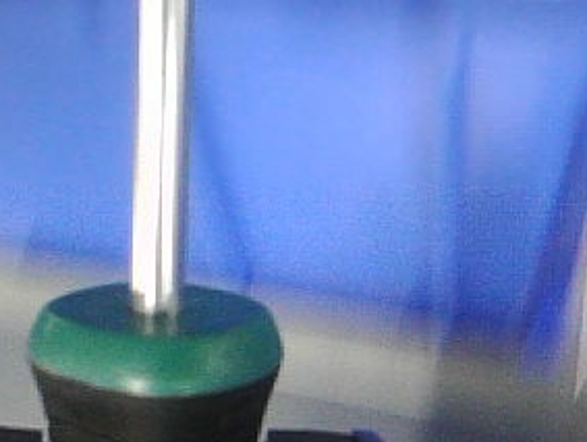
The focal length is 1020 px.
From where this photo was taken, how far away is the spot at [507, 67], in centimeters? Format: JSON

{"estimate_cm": 22.2}

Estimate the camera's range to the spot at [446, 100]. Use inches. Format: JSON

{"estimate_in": 9.2}

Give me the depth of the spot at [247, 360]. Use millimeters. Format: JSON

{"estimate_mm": 97}

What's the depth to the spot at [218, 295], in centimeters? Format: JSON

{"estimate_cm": 10.8}

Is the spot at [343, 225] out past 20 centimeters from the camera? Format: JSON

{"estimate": true}

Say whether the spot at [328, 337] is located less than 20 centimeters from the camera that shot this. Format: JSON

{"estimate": false}

